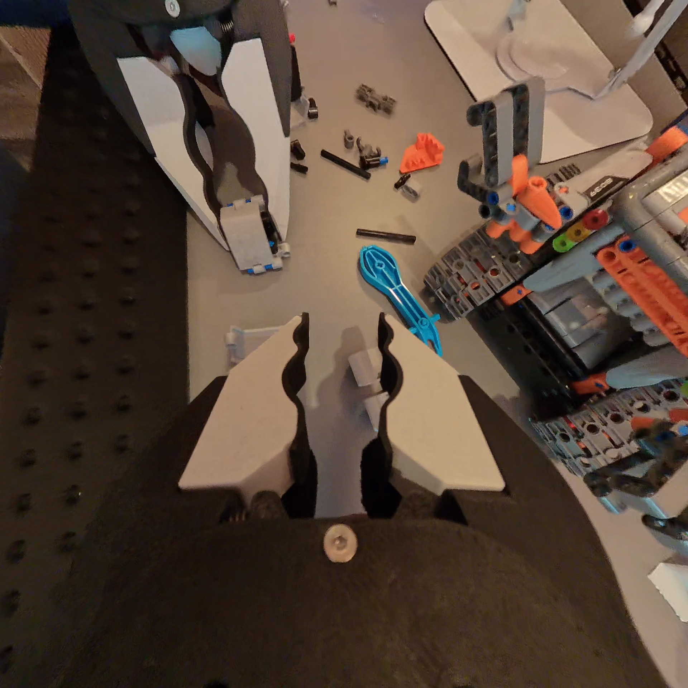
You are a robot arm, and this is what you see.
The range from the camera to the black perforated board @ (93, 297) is 176 mm.
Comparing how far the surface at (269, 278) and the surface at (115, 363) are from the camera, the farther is the surface at (269, 278).
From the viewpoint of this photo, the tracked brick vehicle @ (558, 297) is 171 mm away.
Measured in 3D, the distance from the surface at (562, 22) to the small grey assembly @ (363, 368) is 448 mm.
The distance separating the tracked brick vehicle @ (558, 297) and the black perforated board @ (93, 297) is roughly 281 mm.
